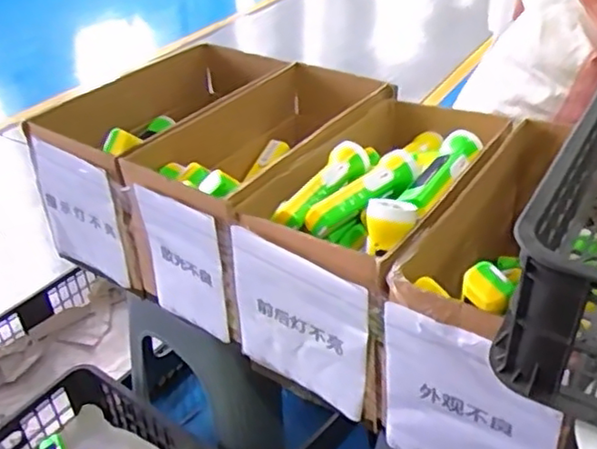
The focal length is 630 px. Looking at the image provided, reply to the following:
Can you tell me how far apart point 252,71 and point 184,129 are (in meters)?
0.34

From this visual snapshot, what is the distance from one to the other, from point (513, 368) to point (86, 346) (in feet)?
4.42

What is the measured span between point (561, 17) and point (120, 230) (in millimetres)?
816

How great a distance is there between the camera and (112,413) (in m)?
1.22

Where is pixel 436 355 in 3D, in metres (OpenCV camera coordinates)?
(0.140, 0.132, 0.639)

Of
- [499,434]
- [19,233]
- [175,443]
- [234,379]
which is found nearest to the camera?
[499,434]

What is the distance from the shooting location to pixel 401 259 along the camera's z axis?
2.147 feet

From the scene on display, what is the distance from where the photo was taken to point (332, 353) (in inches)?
29.45

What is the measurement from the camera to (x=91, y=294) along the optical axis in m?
1.71

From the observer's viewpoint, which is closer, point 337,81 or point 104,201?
point 104,201

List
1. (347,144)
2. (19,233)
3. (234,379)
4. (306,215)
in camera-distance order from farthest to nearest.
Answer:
(19,233) → (234,379) → (347,144) → (306,215)

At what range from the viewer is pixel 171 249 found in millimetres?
861

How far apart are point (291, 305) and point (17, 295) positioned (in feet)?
4.25

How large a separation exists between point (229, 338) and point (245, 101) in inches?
15.24

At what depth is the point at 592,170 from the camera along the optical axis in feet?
2.49

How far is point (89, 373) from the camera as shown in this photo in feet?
3.93

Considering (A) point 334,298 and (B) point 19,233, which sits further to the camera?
(B) point 19,233

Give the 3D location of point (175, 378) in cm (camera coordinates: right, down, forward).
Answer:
(-29.2, 36.5, 150.1)

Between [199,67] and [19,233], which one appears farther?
[19,233]

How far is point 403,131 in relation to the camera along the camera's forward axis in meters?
1.02

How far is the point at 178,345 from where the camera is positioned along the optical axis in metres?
1.04

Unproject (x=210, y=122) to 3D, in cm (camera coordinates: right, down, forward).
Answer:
(-13.5, -15.6, 96.5)

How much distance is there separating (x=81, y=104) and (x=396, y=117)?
0.51 metres
